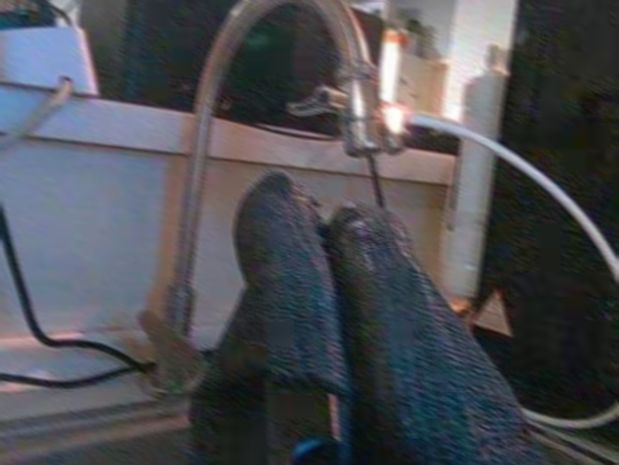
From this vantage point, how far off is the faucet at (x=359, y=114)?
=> 14.4 inches.
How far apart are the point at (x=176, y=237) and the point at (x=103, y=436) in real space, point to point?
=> 6.8 inches.
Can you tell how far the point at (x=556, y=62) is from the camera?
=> 22.7 inches.
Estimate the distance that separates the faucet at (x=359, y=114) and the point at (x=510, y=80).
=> 12.4 inches.
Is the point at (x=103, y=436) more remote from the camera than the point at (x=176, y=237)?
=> No.
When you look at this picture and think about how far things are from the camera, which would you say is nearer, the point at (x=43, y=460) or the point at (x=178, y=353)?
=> The point at (x=43, y=460).
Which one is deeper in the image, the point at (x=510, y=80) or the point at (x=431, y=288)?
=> The point at (x=510, y=80).
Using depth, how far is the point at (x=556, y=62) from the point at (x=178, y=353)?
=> 16.8 inches.
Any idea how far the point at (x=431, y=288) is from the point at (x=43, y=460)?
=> 15.8 inches.
